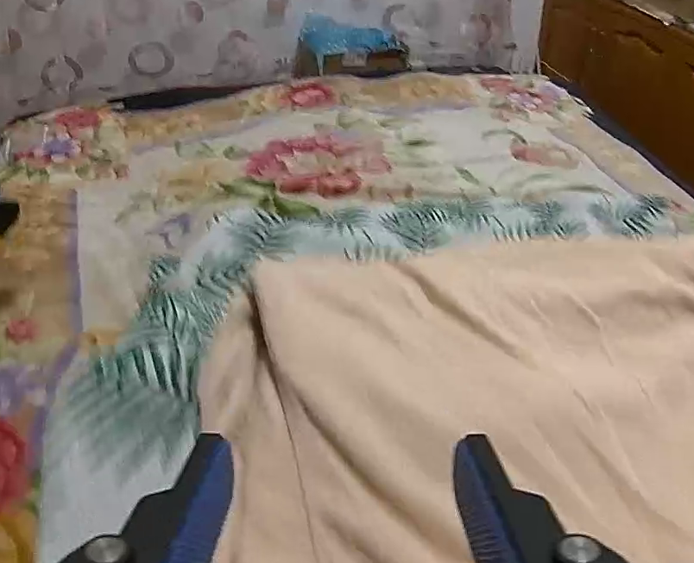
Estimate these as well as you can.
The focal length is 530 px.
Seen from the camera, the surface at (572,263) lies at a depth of 27.8 cm.
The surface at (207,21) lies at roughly 164.5 cm from the camera.
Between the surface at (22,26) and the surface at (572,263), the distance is 189.9 cm.
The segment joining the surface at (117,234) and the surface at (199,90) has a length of 59.2 cm.
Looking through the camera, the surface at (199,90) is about 120.4 cm away.
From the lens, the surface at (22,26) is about 142.2 cm away.
